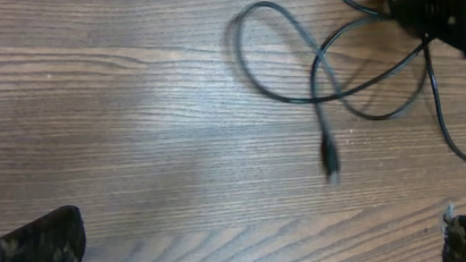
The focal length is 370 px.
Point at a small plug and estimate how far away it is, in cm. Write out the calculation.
Position in the image: (330, 154)
Edges: (326, 135), (334, 184)
Span in pixels = √((334 - 326)² + (184 - 135)²) = 50 px
Physical span ≈ 4.9 cm
Distance = focal length · physical span / span in pixels = 370 · 4.9 / 50 = 36.3 cm
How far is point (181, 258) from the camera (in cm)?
31.7
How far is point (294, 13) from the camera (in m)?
0.357
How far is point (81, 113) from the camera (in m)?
0.298
